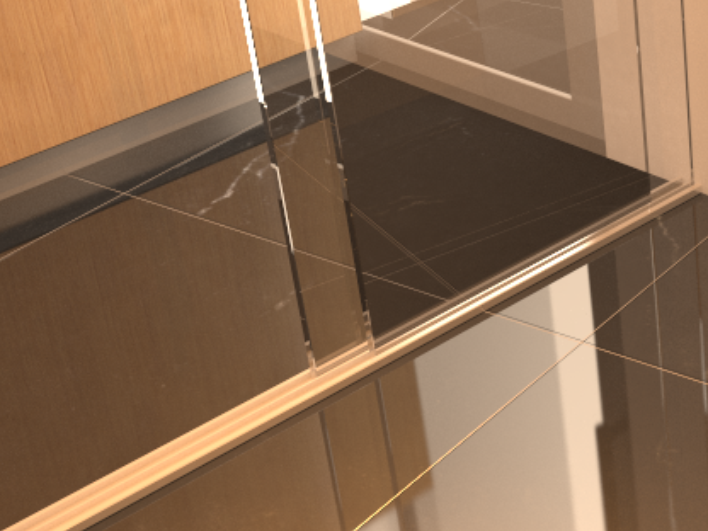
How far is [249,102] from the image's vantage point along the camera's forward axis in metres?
4.03

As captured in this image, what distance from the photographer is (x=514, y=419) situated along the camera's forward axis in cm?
260

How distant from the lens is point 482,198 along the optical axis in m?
2.84

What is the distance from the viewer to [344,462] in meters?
2.58

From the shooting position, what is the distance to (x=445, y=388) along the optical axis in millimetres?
2716

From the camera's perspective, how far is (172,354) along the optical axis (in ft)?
9.73

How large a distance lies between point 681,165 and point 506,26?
2.09ft

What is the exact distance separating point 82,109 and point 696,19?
152cm

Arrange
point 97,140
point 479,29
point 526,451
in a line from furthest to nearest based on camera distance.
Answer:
1. point 97,140
2. point 479,29
3. point 526,451

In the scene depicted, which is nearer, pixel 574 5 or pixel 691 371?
pixel 691 371

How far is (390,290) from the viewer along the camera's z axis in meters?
2.78

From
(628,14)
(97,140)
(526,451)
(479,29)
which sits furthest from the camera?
(97,140)

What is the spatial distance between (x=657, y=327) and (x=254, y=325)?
0.79 m

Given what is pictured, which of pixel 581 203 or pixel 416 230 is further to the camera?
pixel 581 203

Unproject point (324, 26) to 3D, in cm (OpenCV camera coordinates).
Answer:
(-5, -40, 250)

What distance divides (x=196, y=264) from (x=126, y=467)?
73 cm

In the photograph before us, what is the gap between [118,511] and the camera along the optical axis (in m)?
2.56

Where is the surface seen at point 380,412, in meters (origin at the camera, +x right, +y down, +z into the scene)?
(0.05, 0.26, 2.69)

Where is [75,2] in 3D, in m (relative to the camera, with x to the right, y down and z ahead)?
(-0.65, -0.62, 3.60)

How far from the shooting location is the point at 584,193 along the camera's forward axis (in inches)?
119

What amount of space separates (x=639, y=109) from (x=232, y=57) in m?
1.27

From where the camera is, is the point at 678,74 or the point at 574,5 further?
the point at 678,74

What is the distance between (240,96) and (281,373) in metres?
1.35
